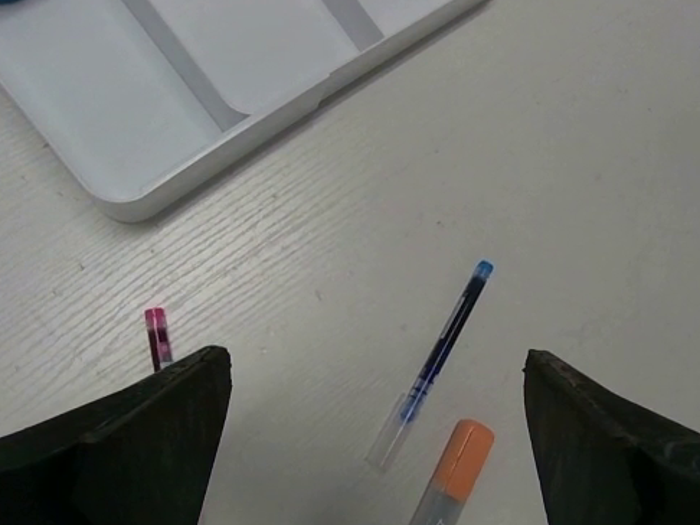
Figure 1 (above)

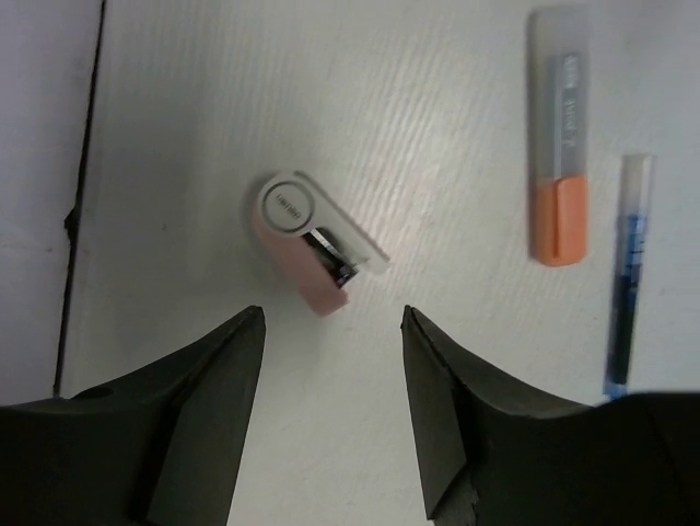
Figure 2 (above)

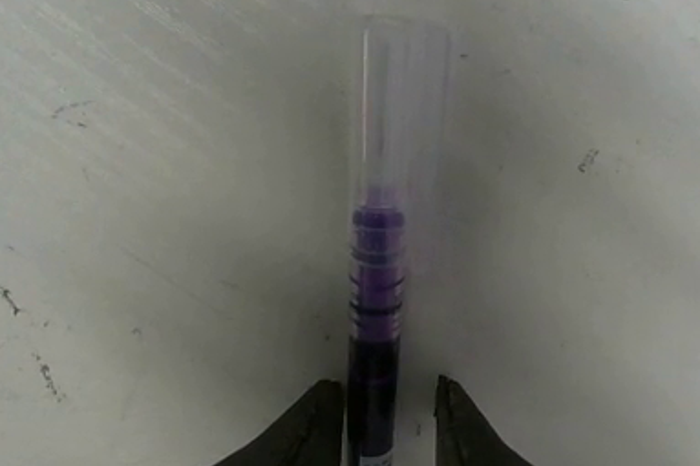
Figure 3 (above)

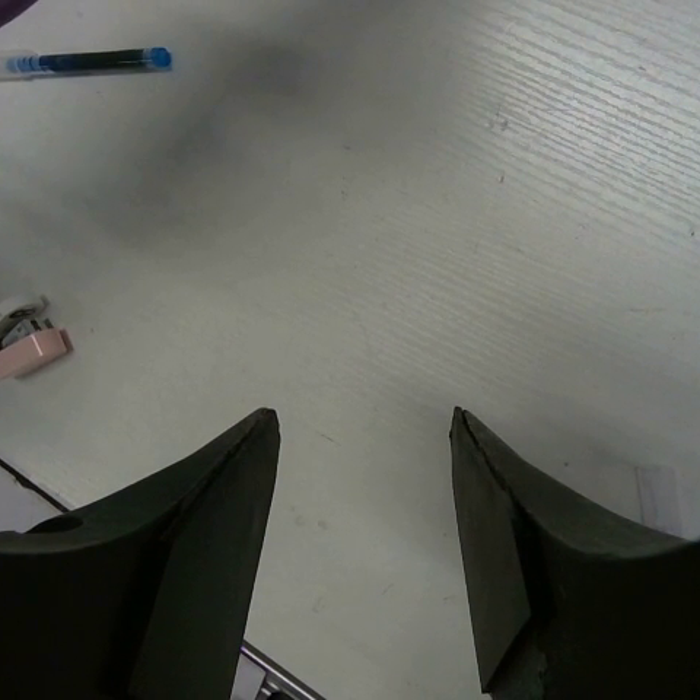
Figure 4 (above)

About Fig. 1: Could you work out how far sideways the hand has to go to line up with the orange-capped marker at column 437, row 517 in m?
Roughly 0.030 meters right for the orange-capped marker at column 437, row 517.
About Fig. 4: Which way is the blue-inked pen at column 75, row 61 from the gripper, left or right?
The blue-inked pen at column 75, row 61? left.
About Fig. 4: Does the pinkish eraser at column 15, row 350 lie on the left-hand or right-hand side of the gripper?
Pretty sure it's left.
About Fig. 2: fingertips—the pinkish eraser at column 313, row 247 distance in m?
About 0.049 meters.
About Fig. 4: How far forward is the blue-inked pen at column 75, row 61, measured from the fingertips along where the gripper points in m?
Around 0.250 meters forward.
